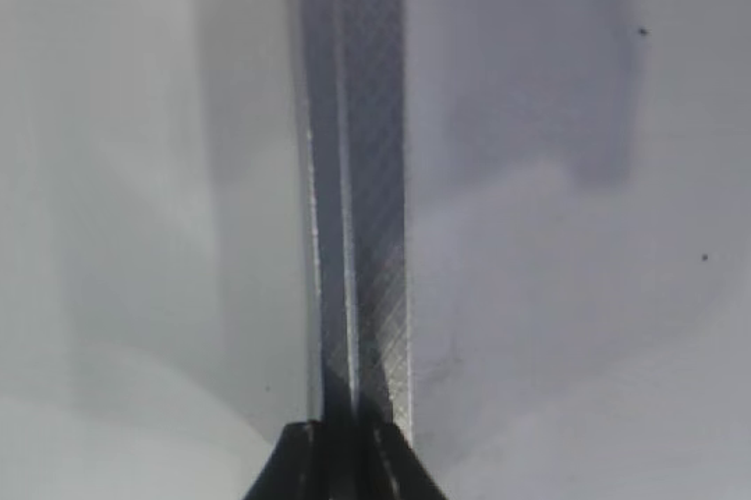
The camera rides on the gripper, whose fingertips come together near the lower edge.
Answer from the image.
Given the gripper's current pointing direction, how far ahead of the fingertips is the grey frame strip at (360, 205)? (in millimeters)
Answer: 14 mm from the fingertips.
On the wrist camera, does the arm need to shift up or down to be pointed dead at the grey frame strip at (360, 205)?
Answer: Up, as the camera sees it.
